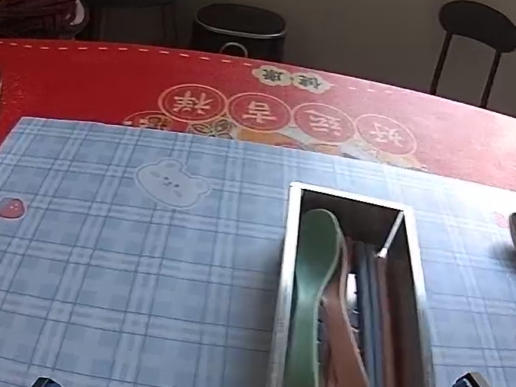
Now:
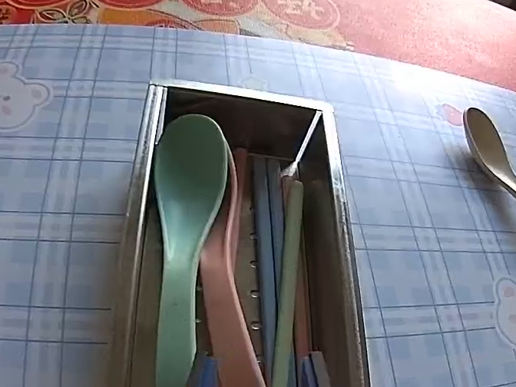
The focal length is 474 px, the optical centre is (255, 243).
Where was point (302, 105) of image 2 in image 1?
[391, 207]
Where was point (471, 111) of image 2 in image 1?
[514, 216]
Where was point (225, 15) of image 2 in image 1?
[331, 141]
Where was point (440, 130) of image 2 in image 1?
[490, 231]
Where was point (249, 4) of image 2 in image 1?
[348, 134]
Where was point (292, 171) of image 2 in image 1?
[383, 253]
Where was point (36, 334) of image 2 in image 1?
[207, 340]
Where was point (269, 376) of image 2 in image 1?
[367, 380]
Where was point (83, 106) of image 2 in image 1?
[235, 198]
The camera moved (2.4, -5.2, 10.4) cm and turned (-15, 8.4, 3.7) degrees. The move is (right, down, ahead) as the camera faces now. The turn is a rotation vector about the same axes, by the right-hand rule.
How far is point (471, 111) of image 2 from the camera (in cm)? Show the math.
Match in image 1: (514, 216)
Lens distortion: too large to triangulate
Depth by eye ≈ 31.1 cm
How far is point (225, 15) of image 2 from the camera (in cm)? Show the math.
Match in image 1: (331, 141)
Lens distortion: too large to triangulate
Depth by eye ≈ 33.8 cm
